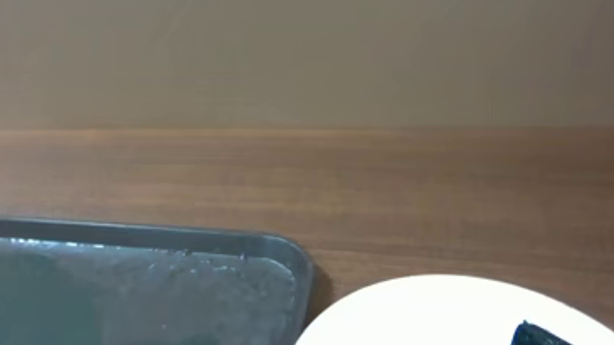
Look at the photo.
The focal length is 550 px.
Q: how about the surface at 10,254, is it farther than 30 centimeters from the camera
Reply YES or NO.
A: YES.
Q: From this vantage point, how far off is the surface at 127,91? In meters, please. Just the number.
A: 0.641
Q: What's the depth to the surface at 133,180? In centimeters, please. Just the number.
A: 54.4
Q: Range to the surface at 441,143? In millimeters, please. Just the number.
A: 584
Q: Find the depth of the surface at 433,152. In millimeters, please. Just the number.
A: 570
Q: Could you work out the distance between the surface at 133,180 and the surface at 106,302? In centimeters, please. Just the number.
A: 18.7
